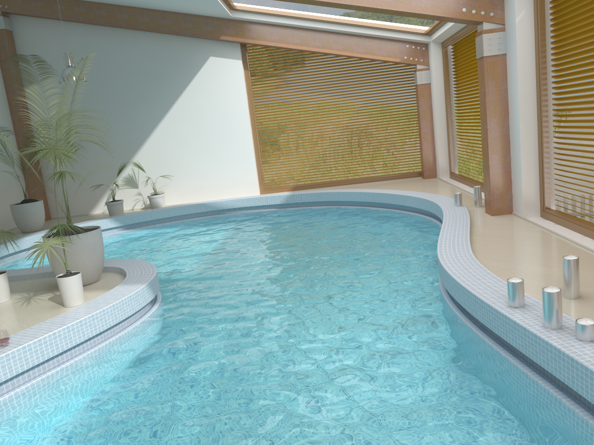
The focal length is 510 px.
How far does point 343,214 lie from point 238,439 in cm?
742

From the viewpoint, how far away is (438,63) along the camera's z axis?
11381mm

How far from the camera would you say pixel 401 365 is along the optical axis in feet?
12.5

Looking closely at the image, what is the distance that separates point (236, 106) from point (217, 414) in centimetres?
991

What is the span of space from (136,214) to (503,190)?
7846 mm

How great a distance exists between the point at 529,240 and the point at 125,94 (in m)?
10.1

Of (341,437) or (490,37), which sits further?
(490,37)

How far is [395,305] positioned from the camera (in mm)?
5020

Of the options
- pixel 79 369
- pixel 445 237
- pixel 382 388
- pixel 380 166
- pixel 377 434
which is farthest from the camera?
pixel 380 166

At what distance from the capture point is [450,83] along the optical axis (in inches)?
450

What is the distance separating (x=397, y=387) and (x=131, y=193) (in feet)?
35.4

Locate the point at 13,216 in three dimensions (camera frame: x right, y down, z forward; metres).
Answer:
(-6.12, -0.13, 11.09)

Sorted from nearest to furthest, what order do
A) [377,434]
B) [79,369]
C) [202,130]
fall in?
1. [377,434]
2. [79,369]
3. [202,130]

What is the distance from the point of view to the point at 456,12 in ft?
22.4

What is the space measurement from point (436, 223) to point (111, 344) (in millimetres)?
5494

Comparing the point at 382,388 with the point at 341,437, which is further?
the point at 382,388

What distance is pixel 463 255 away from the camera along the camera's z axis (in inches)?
207

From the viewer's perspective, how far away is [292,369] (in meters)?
3.95

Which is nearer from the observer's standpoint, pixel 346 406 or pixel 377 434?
pixel 377 434

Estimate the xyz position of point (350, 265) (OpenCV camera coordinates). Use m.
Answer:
(0.68, 0.55, 6.63)

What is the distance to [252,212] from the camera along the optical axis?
12.0 m

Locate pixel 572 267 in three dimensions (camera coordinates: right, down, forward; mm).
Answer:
(2120, 350, 3954)

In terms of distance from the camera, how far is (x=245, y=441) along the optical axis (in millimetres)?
3094
